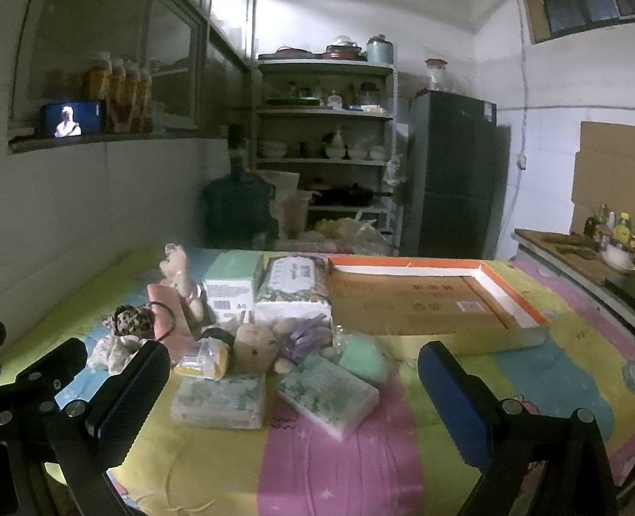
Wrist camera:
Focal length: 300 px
From where the picture was taken, pixel (409, 72) is about 7 ft away.
Looking through the camera, pixel (485, 128) is about 6 ft away.
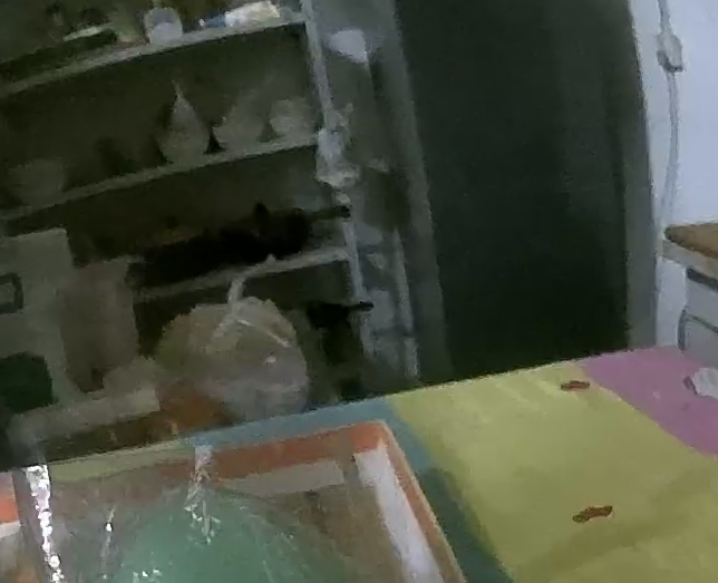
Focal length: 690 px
From where the picture was taken, pixel (619, 475) is about 1 ft away.
Looking through the camera, pixel (240, 39) is about 6 ft away.
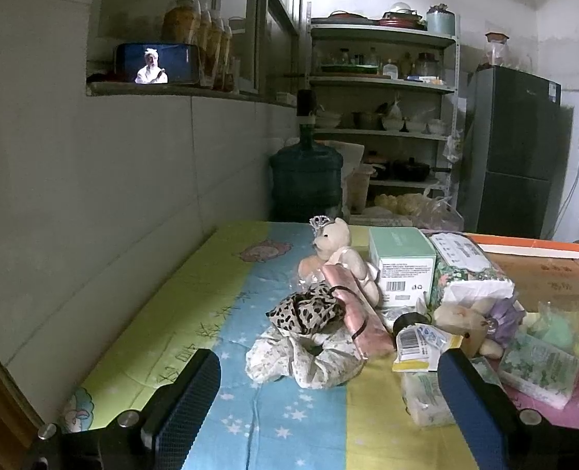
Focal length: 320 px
From where the picture was taken, pixel (470, 156) is about 6 ft away.
Looking through the camera, pixel (426, 168) is about 7 ft away.
